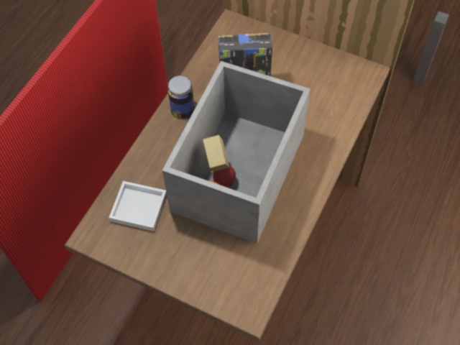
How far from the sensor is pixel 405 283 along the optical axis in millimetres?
2575

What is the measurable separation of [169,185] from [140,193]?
0.622ft

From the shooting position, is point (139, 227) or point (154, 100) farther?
point (154, 100)

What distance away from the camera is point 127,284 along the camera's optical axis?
8.475 feet

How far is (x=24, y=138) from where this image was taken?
2014mm

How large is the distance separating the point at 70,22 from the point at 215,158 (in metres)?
1.758

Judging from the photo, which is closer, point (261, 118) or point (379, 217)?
point (261, 118)

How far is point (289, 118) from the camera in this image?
195.8 cm

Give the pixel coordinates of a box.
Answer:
[215, 153]

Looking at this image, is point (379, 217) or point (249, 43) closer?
point (249, 43)

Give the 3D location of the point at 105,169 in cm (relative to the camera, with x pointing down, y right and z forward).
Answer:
(-1.2, -47.9, 262.5)

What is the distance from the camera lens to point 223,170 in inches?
74.05

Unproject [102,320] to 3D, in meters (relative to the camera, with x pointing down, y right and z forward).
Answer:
(0.545, -0.468, 2.512)

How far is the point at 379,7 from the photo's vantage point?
1.976 meters

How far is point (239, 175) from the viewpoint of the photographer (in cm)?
195.1

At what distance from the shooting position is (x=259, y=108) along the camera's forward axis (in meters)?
1.975

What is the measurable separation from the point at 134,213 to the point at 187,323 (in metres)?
0.762

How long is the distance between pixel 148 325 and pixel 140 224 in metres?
0.775
